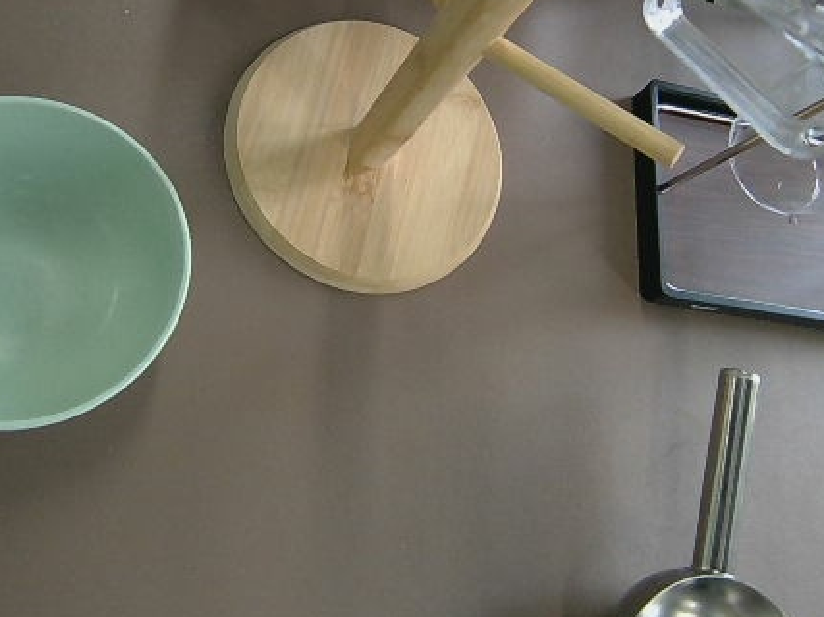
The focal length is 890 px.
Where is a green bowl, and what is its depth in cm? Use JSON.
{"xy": [8, 243], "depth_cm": 38.8}
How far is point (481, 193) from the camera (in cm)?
47.0
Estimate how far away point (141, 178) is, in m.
0.376
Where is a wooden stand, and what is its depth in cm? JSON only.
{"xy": [363, 162], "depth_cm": 44.4}
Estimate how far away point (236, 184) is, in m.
0.437
